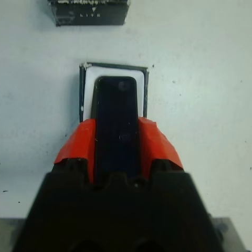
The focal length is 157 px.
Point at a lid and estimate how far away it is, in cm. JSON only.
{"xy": [87, 13], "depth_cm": 11.0}
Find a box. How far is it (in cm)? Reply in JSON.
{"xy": [82, 89], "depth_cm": 10.8}
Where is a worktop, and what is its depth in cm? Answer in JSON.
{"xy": [214, 105], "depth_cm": 14.7}
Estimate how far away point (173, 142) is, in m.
0.145
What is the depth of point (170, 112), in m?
0.142
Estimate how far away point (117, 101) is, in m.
0.107
